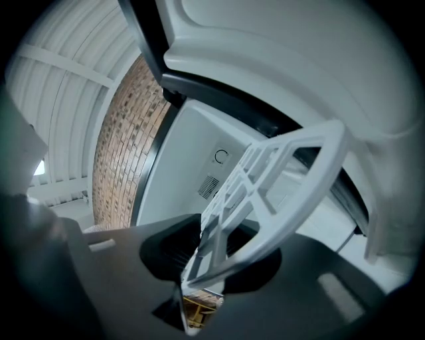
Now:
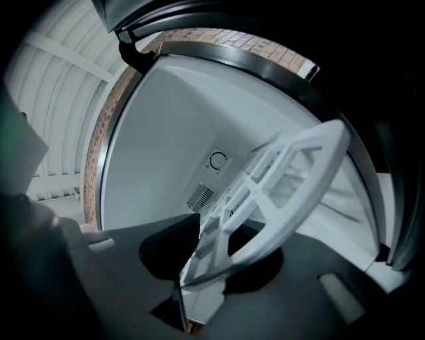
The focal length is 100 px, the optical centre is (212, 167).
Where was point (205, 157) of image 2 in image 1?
[211, 153]
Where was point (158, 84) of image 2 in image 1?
[188, 114]
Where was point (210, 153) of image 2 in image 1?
[215, 150]
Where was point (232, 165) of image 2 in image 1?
[233, 159]
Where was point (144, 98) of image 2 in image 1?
[180, 123]
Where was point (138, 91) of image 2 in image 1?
[177, 119]
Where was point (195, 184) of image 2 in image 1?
[204, 175]
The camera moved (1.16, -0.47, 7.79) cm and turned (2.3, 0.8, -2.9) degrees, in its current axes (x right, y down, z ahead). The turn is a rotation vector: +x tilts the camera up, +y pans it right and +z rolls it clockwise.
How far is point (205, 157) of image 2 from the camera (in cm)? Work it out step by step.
Match in image 1: (211, 153)
Lens distortion: small
Without the rotation = (211, 153) rotated by (-2.3, -0.8, 2.9) degrees = (210, 157)
Shift in x = 210 - 205 = 5 px, too small to triangulate
Depth by eye ~ 26.0 cm
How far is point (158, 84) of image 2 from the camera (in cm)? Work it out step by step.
Match in image 1: (188, 114)
Lens distortion: too large to triangulate
Depth by eye ~ 6.6 cm
